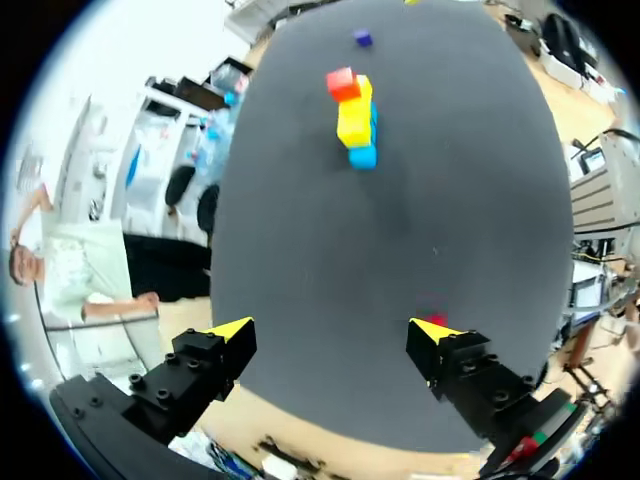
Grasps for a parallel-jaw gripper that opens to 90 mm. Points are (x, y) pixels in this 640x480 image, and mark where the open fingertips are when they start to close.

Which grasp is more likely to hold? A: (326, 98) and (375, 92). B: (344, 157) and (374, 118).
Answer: A

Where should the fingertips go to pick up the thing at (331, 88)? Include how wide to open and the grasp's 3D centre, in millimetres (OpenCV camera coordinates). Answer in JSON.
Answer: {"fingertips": [[330, 106], [372, 100]], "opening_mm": 53, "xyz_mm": [24, -166, 206]}

